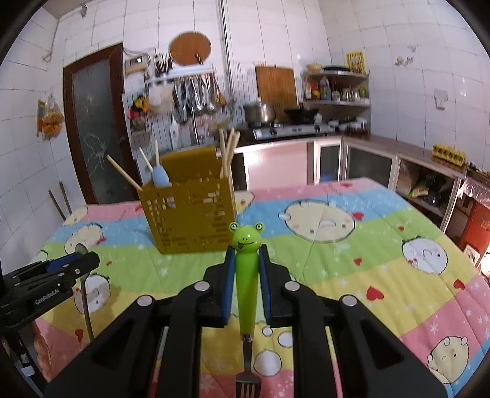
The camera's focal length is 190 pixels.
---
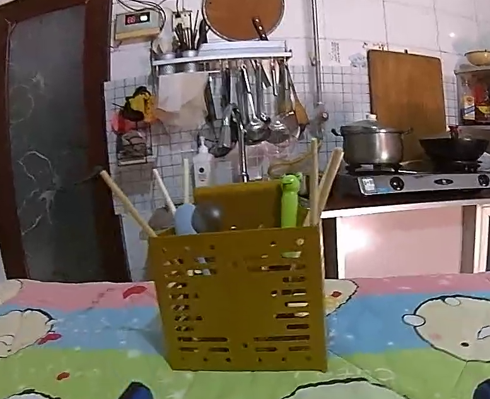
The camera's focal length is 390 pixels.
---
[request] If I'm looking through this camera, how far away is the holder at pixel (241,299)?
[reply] 32.6 centimeters.
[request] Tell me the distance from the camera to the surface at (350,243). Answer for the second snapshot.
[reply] 127.8 centimeters.
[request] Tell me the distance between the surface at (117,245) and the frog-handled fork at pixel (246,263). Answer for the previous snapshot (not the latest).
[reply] 36.8 centimeters.
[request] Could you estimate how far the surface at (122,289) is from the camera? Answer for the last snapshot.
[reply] 57.7 centimeters.
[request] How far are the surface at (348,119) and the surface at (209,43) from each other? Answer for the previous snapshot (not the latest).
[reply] 161.9 centimeters.
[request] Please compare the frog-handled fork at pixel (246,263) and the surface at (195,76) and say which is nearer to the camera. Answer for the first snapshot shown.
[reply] The frog-handled fork at pixel (246,263).
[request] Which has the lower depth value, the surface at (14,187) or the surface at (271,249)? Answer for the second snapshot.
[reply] The surface at (271,249).
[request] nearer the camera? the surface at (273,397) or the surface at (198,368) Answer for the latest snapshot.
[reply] The surface at (273,397).
